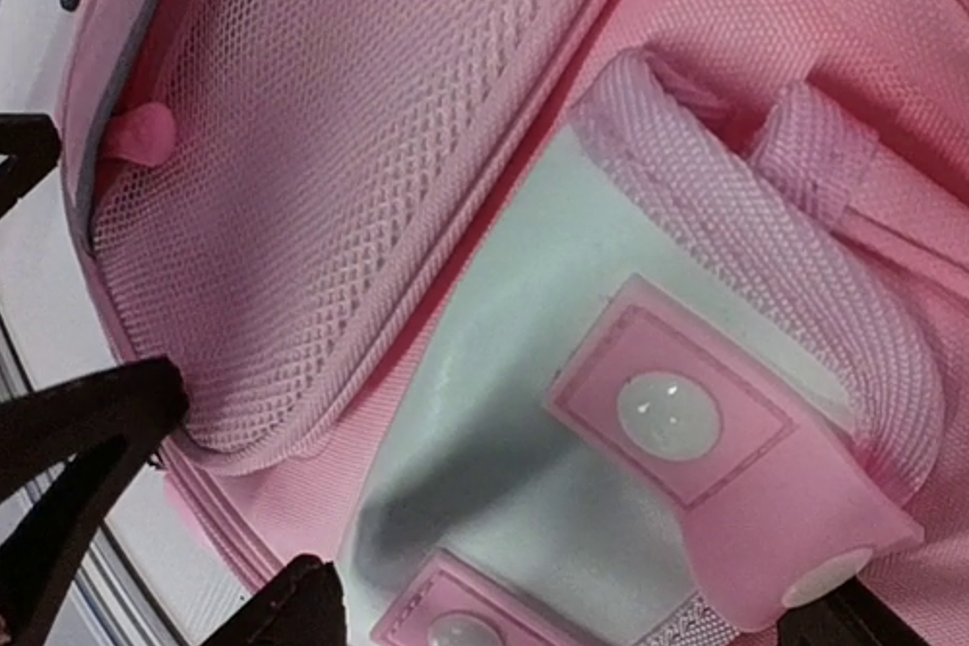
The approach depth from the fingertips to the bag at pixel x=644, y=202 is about 1.9 cm.
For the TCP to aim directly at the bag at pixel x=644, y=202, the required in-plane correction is 0.8 cm to the right and 5.5 cm up.
